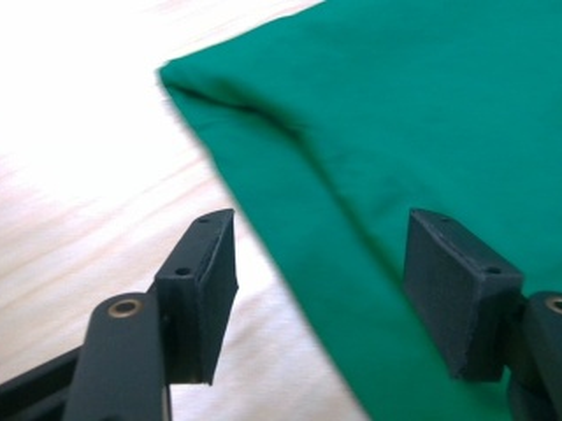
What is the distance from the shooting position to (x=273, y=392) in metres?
0.118

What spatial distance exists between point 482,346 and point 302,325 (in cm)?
6.4

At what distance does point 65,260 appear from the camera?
141 mm

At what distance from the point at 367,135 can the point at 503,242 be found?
6.7cm

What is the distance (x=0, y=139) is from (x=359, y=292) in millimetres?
166

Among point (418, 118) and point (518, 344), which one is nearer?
point (518, 344)

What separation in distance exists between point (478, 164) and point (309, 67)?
0.088 m

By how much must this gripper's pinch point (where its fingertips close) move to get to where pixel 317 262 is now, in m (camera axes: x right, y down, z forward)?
(0.000, 0.011, 0.024)

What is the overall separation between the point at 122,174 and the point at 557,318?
0.497 feet

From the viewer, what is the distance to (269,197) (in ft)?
0.495

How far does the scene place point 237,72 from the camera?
0.180 metres

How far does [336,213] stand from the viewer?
5.76 inches

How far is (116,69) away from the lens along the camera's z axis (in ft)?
0.618

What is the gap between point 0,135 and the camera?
0.170 meters

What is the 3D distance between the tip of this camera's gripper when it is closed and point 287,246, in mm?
30

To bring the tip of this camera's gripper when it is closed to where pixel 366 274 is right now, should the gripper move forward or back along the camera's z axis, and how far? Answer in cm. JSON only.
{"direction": "forward", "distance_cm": 2.1}

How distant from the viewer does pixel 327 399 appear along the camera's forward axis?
117 millimetres

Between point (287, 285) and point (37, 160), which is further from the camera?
point (37, 160)

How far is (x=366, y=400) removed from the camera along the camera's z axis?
0.382 ft

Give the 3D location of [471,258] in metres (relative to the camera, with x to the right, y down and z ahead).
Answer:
(0.038, 0.010, 0.075)

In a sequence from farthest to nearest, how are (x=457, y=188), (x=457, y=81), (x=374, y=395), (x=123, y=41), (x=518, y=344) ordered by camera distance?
(x=123, y=41), (x=457, y=81), (x=457, y=188), (x=374, y=395), (x=518, y=344)

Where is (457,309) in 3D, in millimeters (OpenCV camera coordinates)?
(36, 20, 77)

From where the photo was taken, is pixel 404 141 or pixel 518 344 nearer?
pixel 518 344

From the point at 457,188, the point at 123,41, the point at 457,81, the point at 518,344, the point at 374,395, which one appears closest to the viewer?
the point at 518,344

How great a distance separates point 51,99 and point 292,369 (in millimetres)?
162

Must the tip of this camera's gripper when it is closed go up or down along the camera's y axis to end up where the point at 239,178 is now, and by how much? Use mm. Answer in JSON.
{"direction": "up", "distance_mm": 21}

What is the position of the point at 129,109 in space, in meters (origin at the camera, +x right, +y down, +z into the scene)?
(-0.069, -0.046, 0.176)
